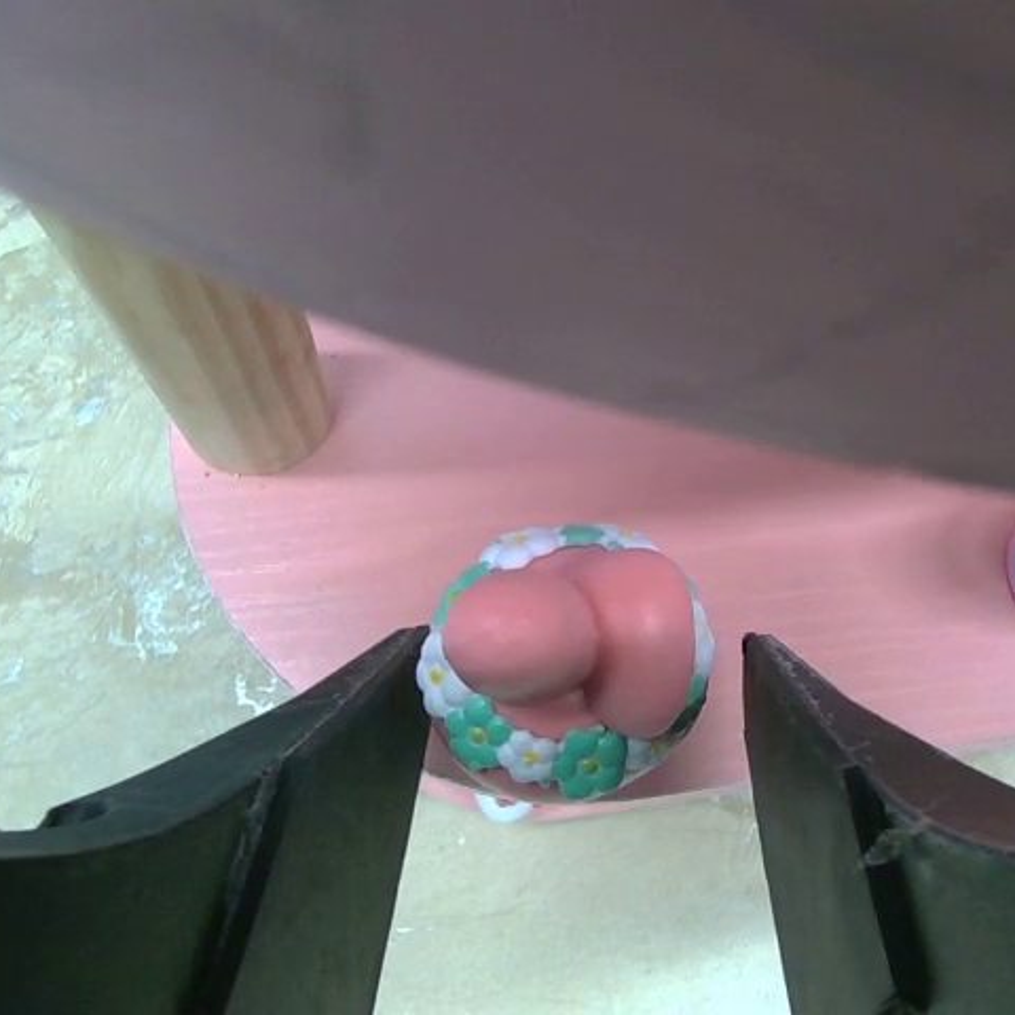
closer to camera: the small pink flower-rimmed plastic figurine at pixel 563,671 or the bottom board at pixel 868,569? small pink flower-rimmed plastic figurine
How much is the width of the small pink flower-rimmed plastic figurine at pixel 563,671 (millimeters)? 40
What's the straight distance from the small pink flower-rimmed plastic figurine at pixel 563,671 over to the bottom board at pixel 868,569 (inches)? 4.1
